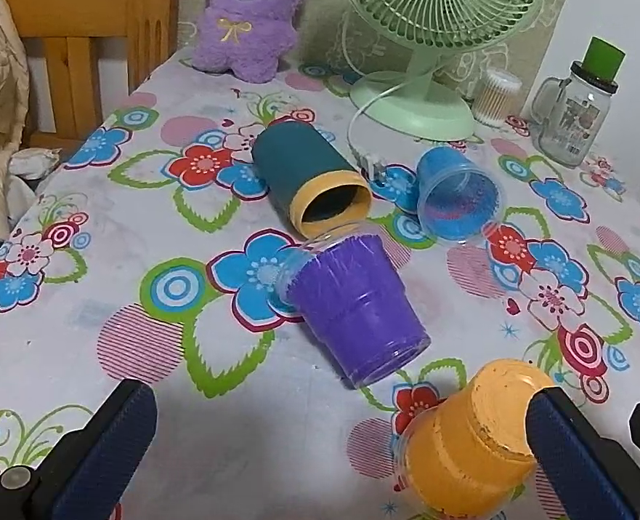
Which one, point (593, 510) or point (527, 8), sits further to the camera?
point (527, 8)

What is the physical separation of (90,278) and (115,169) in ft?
0.441

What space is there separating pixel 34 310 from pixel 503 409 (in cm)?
29.1

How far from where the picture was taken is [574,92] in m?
0.501

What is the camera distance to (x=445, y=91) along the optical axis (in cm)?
59.6

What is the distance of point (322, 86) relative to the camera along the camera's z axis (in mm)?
582

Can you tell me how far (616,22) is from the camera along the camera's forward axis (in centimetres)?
52.3

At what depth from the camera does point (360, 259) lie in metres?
0.254

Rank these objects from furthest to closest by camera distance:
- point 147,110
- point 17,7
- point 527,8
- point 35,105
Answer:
point 35,105 > point 17,7 > point 147,110 > point 527,8

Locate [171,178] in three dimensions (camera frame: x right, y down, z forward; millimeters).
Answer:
(-135, -73, 383)

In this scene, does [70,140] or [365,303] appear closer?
[365,303]

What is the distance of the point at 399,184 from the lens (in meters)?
0.438

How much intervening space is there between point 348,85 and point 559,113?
301 millimetres

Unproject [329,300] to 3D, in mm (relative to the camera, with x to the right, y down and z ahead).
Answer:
(5, 22, 249)

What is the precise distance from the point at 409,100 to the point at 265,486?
484 mm

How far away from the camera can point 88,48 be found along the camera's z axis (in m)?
0.582

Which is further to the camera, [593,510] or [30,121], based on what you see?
[30,121]

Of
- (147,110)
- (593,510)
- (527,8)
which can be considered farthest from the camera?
(147,110)

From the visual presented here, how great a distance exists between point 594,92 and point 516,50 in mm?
159

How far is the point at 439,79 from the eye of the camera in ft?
2.098

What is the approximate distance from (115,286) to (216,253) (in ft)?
0.263

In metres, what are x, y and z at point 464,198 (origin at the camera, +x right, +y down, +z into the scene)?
(0.140, -0.059, 0.414)

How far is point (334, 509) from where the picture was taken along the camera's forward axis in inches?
8.33
